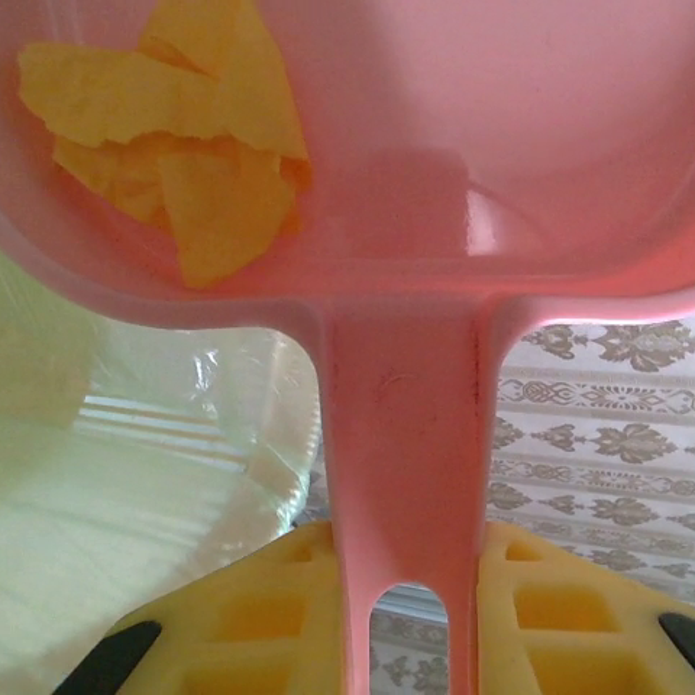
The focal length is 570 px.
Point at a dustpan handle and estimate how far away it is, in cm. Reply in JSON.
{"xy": [407, 362], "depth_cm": 7.6}
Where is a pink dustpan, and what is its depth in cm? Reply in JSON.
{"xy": [532, 162], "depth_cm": 11.0}
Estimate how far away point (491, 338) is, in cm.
7.5
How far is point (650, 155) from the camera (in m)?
0.107
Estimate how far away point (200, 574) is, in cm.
15.9
